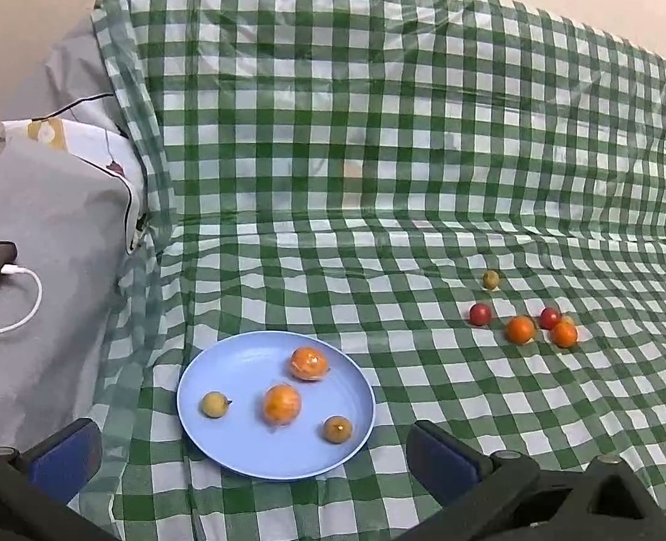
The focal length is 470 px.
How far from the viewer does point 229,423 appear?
43.9 cm

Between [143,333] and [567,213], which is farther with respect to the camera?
[567,213]

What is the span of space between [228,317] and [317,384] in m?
0.14

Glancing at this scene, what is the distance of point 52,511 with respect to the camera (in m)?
0.06

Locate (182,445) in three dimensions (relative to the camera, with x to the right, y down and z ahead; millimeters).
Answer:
(-140, 165, 406)

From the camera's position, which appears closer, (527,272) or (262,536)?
(262,536)

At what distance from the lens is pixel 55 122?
0.62 meters

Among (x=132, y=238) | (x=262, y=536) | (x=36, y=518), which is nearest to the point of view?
(x=36, y=518)

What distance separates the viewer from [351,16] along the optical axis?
70.9 centimetres

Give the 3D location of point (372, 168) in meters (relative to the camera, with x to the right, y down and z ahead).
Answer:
(0.072, -0.179, 0.813)

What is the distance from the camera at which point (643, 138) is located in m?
0.87

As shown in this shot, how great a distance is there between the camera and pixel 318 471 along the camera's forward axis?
385 mm

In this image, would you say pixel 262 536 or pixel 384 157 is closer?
pixel 262 536

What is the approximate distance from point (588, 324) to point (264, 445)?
53.1cm

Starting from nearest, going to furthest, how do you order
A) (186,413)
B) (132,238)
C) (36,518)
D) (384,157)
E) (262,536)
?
(36,518) < (262,536) < (186,413) < (132,238) < (384,157)

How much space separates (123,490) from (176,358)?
166 mm

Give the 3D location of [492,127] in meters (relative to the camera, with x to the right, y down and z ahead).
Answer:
(0.304, -0.267, 0.820)

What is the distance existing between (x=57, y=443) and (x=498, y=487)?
0.337ft

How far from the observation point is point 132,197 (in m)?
0.63

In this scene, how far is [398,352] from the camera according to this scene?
1.873 feet

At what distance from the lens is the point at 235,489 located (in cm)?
37.9

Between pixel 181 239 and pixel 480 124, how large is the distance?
56.9 centimetres

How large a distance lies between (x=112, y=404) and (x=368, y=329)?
0.33 m
